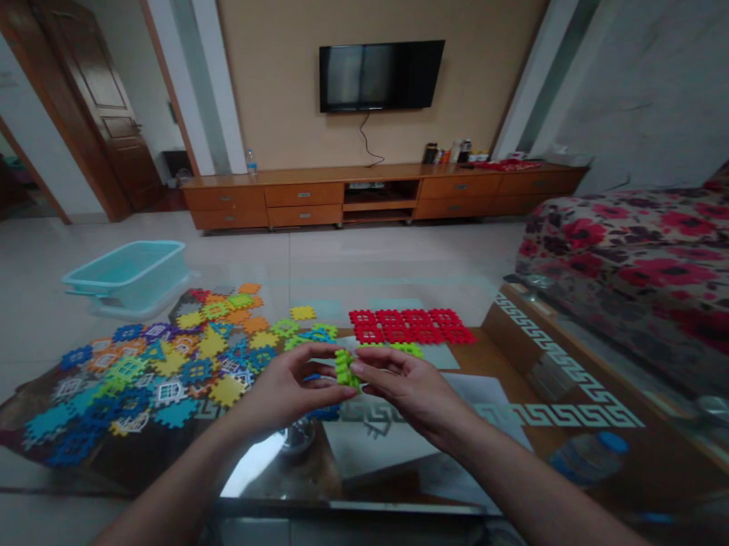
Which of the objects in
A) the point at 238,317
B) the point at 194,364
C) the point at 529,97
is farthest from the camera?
the point at 529,97

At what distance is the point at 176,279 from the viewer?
0.649 metres

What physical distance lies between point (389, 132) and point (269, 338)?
205.9cm

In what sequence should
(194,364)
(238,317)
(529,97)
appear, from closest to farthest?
1. (194,364)
2. (238,317)
3. (529,97)

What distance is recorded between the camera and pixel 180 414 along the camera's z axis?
0.401 m

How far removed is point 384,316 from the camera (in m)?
0.642

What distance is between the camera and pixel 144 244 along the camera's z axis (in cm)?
66.6

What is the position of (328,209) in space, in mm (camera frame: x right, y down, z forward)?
(-247, -577, 1879)

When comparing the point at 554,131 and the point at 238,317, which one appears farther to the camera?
the point at 554,131

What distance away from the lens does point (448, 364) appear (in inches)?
22.26

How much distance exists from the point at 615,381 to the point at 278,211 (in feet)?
5.694

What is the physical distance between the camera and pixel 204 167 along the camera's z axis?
1773 millimetres

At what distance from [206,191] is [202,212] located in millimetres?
192

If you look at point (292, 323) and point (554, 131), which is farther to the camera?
point (554, 131)

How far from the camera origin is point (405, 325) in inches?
24.63

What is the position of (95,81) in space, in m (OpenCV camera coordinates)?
(-2.010, -1.929, 1.564)

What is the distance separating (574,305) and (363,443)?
1026mm

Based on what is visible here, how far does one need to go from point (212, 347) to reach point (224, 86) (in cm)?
199.5

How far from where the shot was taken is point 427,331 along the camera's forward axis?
0.612 meters

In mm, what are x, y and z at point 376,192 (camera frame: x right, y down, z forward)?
(86, -862, 2287)

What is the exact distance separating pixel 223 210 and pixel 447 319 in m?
1.648

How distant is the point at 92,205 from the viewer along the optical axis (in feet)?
6.373
